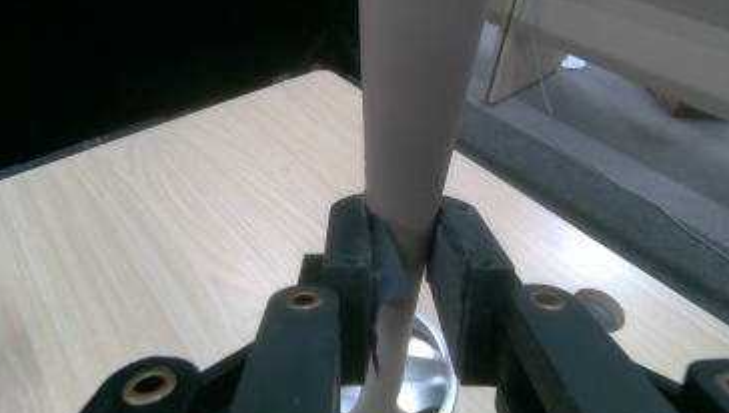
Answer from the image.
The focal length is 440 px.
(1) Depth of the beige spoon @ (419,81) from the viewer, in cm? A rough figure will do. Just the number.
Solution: 7
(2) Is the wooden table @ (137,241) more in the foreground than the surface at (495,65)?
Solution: yes
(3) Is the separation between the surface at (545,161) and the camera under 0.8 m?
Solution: no
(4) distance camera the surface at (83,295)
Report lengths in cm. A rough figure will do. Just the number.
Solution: 40
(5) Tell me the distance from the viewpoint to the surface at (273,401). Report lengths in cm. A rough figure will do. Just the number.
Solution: 5
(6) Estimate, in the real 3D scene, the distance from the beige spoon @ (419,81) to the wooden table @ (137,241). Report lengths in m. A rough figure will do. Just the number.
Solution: 0.46
